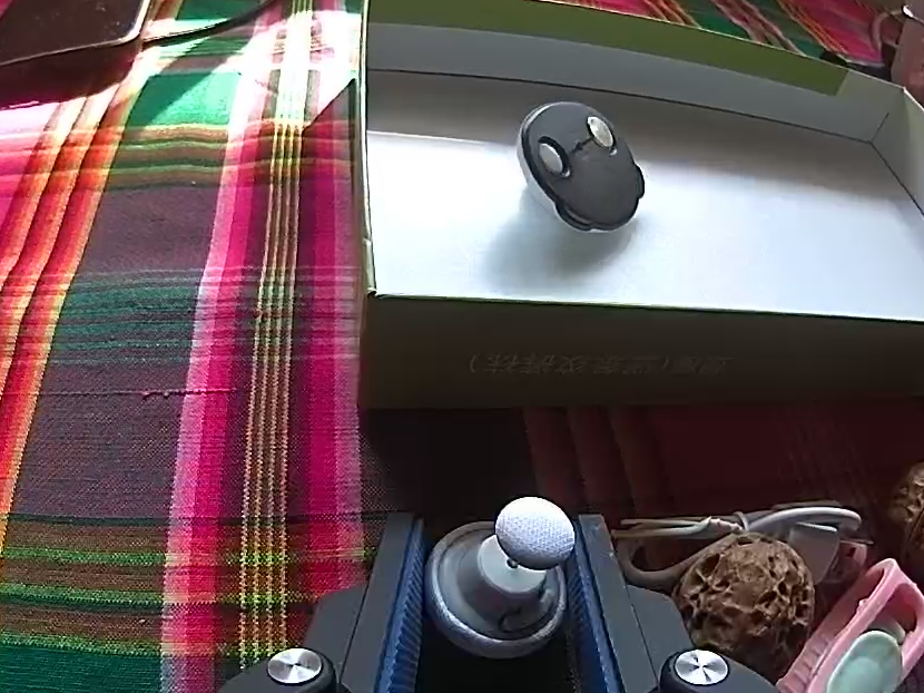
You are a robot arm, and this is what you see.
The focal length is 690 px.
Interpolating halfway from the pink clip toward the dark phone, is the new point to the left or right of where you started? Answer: left
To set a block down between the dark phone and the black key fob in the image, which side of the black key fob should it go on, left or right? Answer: left
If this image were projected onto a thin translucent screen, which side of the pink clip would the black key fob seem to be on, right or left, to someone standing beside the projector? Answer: left
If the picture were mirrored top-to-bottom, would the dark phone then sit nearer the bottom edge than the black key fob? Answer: yes
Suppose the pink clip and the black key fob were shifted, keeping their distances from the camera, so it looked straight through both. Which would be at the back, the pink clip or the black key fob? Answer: the black key fob
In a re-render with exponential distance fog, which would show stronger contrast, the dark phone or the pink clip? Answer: the pink clip
